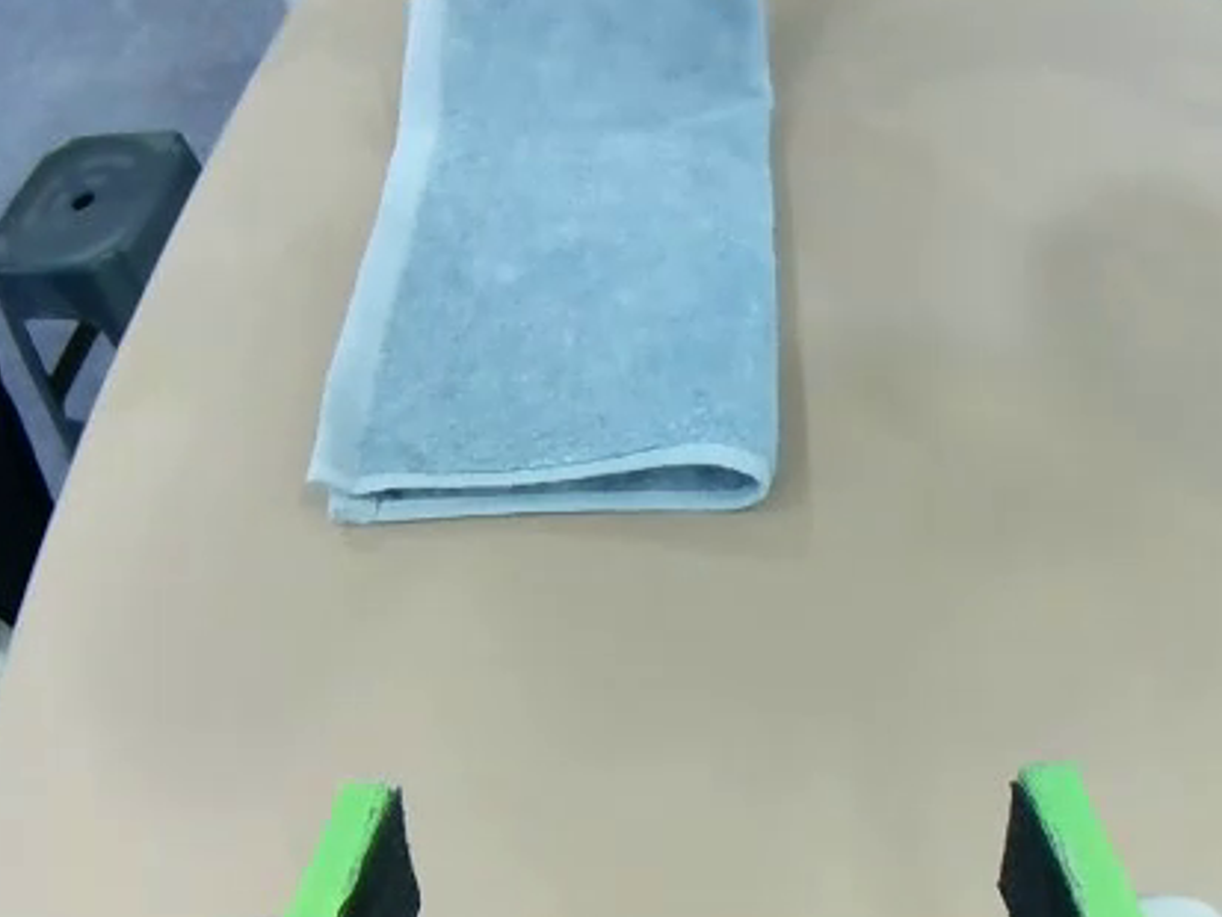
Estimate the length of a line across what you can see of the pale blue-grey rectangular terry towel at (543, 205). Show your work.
Physical span ~ 18.0 cm
Opposite edges: (380, 205), (770, 205)
Apparent span = 770 - 380 = 390 px
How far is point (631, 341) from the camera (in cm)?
42.4
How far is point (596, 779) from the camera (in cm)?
32.9
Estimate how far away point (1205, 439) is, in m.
0.40
